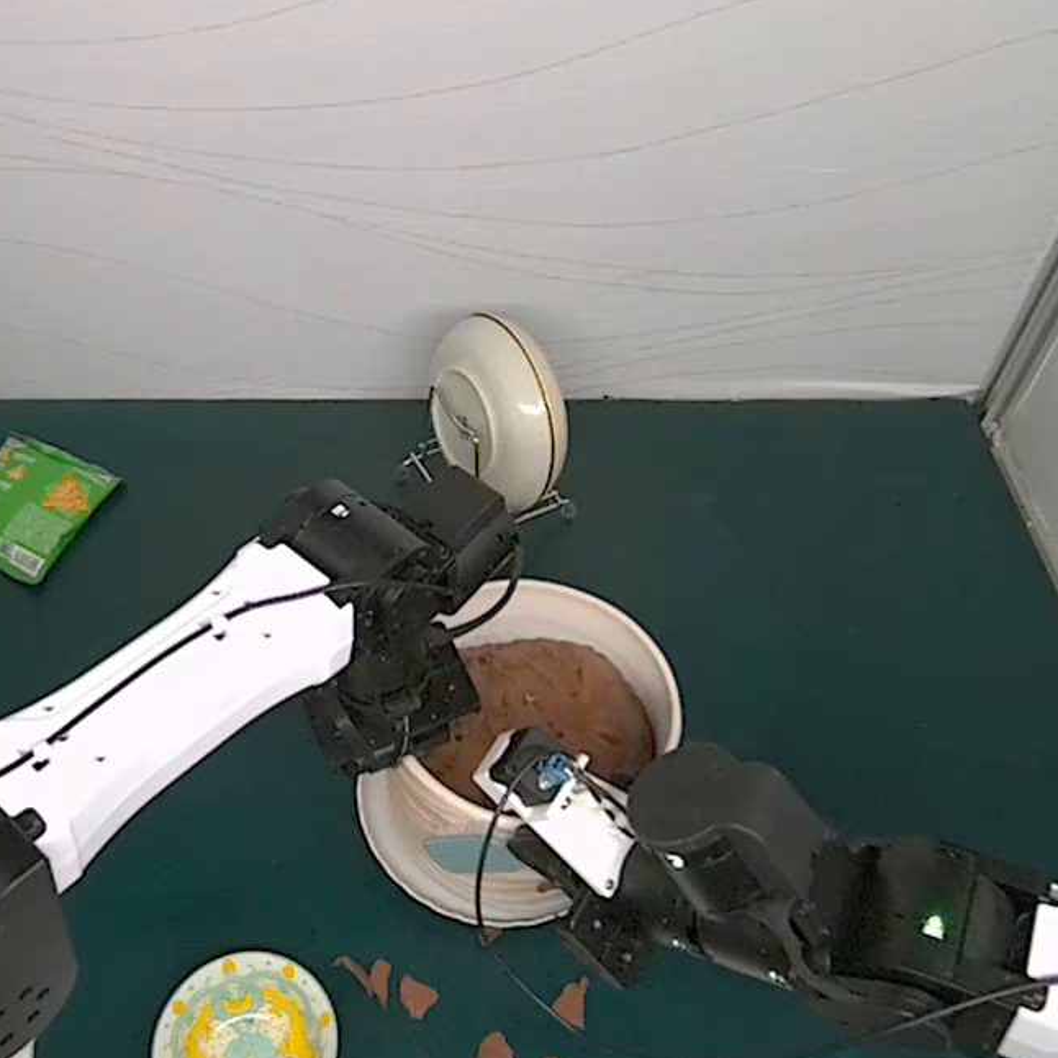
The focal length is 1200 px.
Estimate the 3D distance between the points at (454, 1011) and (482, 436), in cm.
45.7
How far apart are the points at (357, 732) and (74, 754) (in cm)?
26.1
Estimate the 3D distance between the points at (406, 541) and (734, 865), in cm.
21.0
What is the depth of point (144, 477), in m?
1.164
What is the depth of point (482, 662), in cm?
92.8
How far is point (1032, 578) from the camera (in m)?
1.118
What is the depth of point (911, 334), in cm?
120.6
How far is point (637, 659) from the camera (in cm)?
86.5
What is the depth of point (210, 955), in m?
0.818
